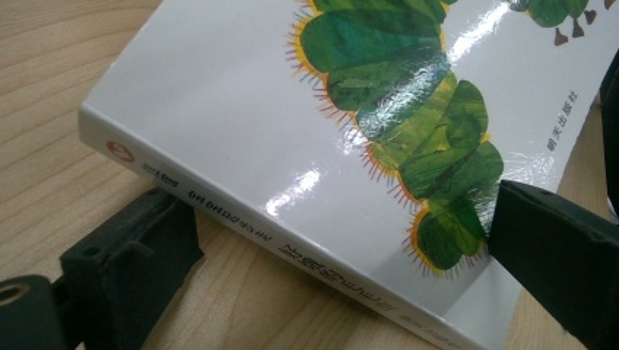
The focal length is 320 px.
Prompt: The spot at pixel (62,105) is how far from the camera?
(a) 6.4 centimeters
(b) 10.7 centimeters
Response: (b) 10.7 centimeters

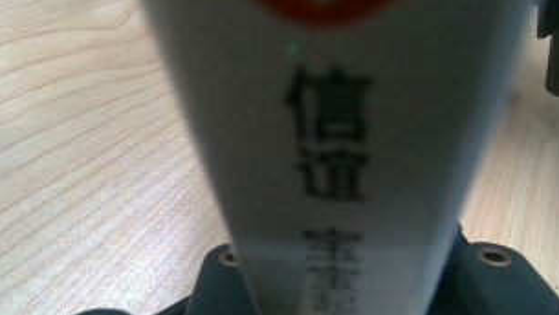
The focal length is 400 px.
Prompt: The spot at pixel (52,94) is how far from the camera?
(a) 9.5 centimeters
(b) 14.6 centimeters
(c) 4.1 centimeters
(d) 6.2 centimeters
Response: (b) 14.6 centimeters

